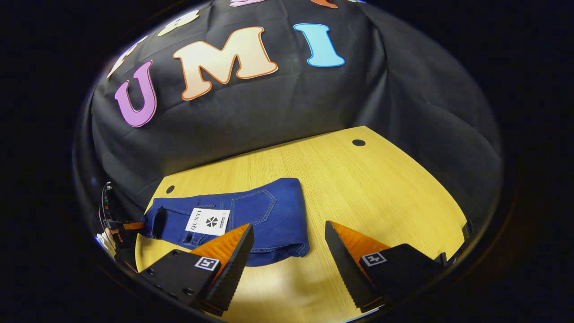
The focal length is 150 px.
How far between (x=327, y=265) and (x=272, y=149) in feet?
1.784

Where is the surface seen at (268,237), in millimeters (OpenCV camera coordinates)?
(-34, 156, 246)

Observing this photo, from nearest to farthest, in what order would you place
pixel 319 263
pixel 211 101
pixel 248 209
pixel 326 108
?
pixel 319 263
pixel 248 209
pixel 211 101
pixel 326 108

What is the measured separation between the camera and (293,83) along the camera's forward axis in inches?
18.67

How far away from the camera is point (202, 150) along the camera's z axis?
22.60 inches

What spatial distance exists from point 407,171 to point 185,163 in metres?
0.944

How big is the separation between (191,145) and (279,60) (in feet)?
1.779

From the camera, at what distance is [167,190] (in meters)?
0.523

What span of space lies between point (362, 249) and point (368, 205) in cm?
28.3

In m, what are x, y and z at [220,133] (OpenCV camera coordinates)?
(-0.271, -0.152, 0.544)

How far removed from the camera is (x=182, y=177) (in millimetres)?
591

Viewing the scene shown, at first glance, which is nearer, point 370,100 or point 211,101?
point 211,101

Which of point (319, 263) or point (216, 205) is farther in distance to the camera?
point (216, 205)

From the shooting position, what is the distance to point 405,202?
281 millimetres

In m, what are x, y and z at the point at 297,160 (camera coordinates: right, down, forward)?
(0.045, -0.021, 0.536)

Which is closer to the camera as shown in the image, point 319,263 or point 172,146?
point 319,263

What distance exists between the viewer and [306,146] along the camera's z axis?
60.8cm

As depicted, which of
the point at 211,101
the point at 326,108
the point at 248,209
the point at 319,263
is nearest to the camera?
the point at 319,263

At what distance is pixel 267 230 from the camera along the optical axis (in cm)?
25.9

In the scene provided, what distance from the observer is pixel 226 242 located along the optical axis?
102 millimetres

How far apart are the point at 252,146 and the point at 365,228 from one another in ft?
1.812

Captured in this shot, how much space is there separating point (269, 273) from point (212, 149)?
1.896 feet

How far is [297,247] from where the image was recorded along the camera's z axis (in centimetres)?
24.3
